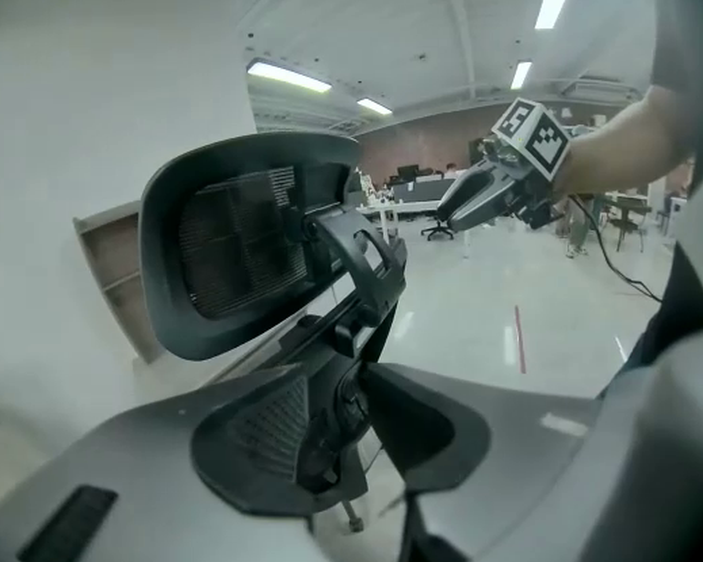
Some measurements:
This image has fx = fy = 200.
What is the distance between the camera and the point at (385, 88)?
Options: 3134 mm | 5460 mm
3134 mm
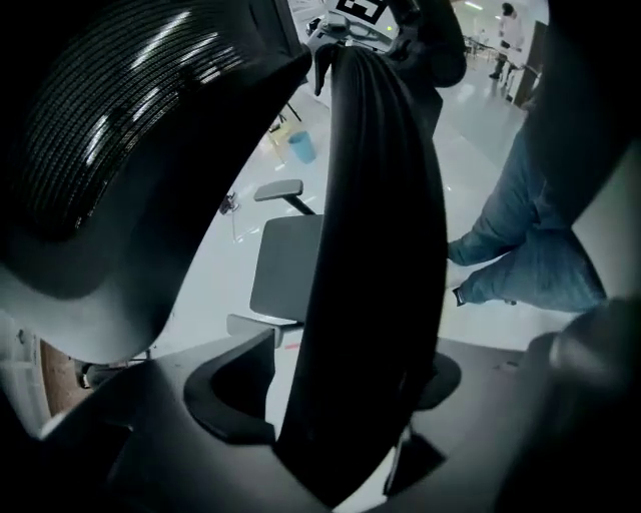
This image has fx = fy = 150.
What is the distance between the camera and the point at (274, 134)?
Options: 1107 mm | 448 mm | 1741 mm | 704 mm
1741 mm
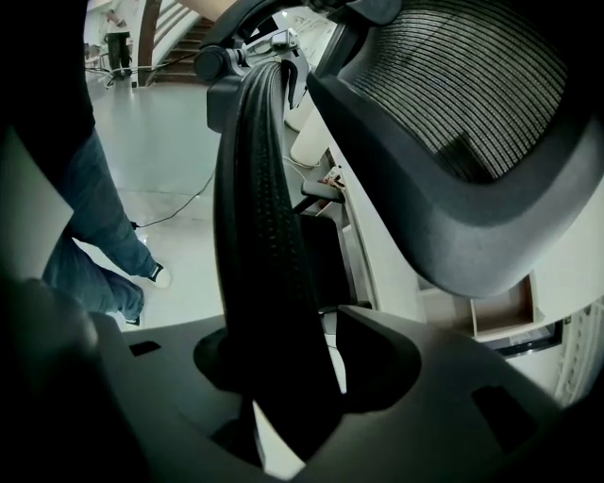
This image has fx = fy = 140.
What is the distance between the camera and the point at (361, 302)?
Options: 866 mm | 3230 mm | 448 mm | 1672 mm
866 mm
